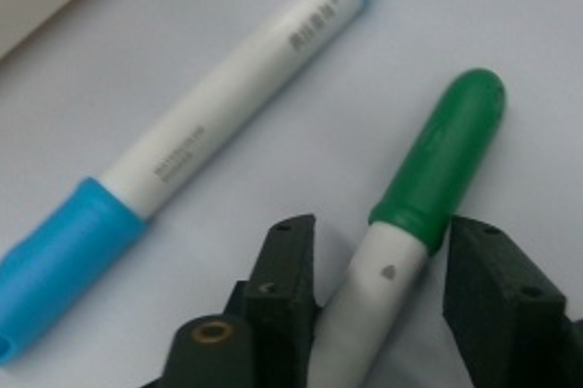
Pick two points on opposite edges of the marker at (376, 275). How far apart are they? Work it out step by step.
Physical span ≈ 1.3 cm
Opposite edges: (351, 263), (406, 290)
Span in pixels = sqrt((406 - 351)^2 + (290 - 263)^2) = 61 px
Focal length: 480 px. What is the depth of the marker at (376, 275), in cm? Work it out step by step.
Distance from the camera = focal length * physical span / span in pixels = 480 * 1.3 / 61 = 10.2 cm
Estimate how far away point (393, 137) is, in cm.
12.5
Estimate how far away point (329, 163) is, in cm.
12.2
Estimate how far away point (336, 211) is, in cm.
11.8
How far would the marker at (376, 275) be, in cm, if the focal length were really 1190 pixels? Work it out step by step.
Distance from the camera = focal length * physical span / span in pixels = 1190 * 1.3 / 61 = 25.4 cm
